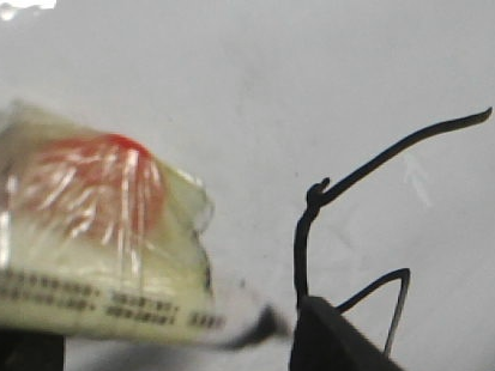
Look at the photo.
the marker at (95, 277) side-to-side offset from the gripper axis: 1.3 centimetres left.
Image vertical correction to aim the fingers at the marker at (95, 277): Up.
